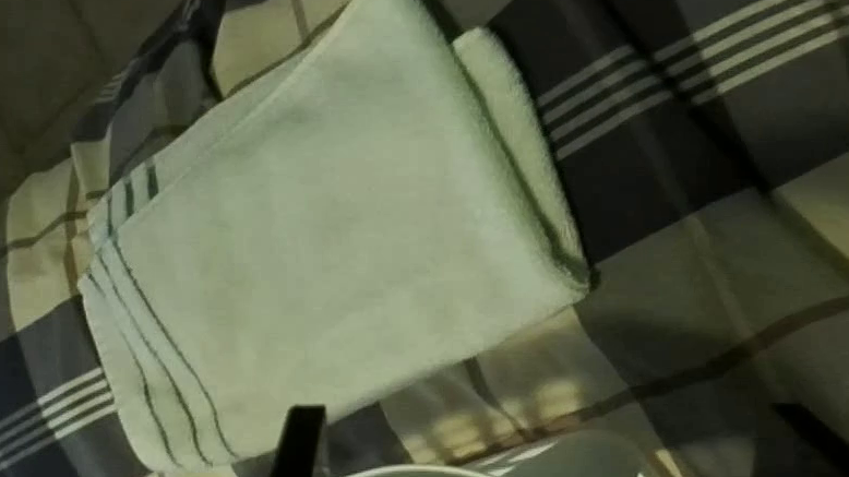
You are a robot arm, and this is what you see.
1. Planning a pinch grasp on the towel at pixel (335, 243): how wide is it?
Somewhere near 9.0 inches.
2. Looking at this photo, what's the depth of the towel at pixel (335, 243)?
I'd estimate 19.8 inches.
